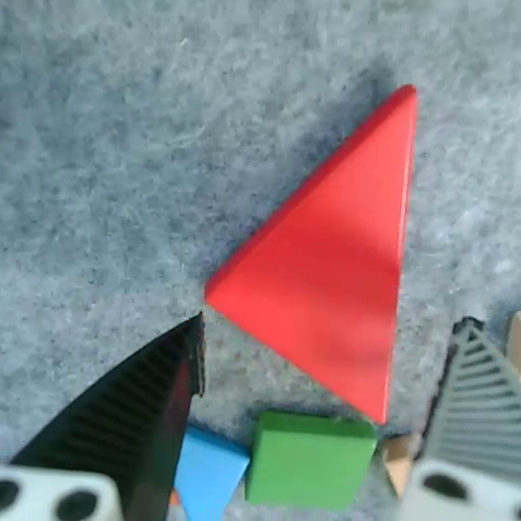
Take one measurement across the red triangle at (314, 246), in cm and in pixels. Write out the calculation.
True size ≈ 3.6 cm
Edge pixels: (248, 240), (402, 255)
Size in the image = √((402 - 248)² + (255 - 240)²) = 155 px
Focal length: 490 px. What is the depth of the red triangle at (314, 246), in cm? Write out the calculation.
Distance from the camera = focal length × true size / size in the image = 490 × 3.6 / 155 = 11.4 cm
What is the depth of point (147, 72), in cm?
10.5
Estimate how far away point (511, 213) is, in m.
0.118
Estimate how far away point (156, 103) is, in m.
0.108
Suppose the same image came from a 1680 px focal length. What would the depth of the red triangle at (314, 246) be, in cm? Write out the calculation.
Distance from the camera = focal length × true size / size in the image = 1680 × 3.6 / 155 = 39.0 cm
